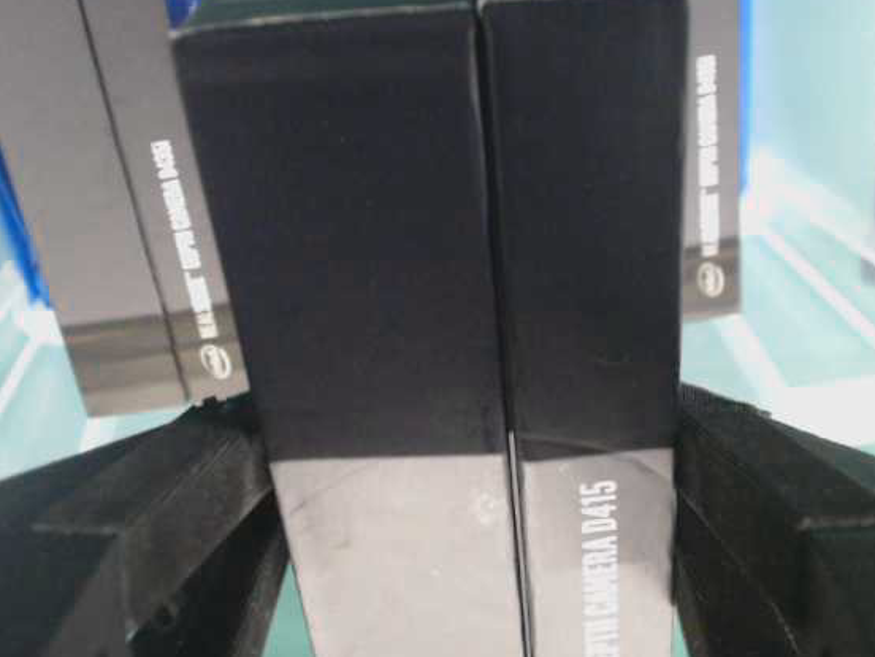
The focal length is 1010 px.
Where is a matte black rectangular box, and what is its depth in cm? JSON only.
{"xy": [330, 92], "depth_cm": 10.7}
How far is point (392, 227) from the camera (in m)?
0.115
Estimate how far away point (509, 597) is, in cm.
14.2
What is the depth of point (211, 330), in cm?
31.0
